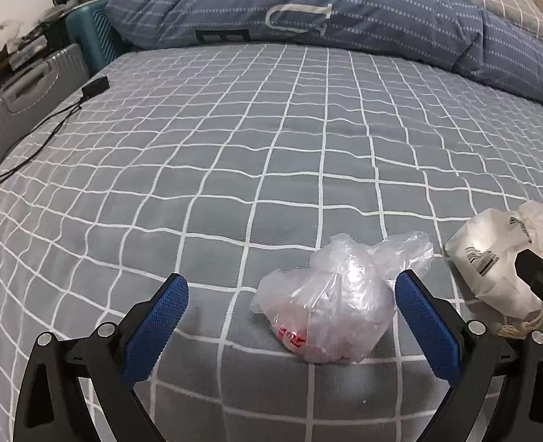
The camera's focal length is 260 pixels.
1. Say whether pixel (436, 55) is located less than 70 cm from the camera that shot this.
yes
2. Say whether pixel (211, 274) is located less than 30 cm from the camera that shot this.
yes
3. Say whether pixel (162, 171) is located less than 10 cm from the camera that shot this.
no
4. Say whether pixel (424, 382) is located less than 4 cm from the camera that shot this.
no
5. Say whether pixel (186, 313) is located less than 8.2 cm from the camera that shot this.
no
